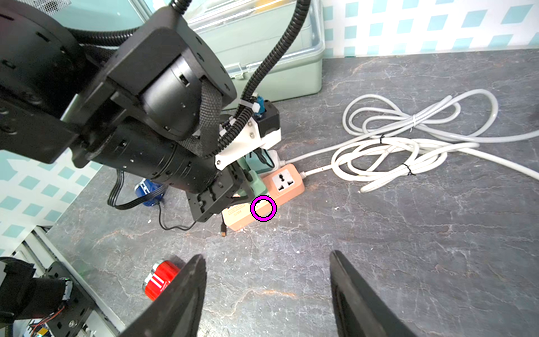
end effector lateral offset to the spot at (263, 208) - 0.5 cm to the left
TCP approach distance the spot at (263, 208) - 20.9 cm
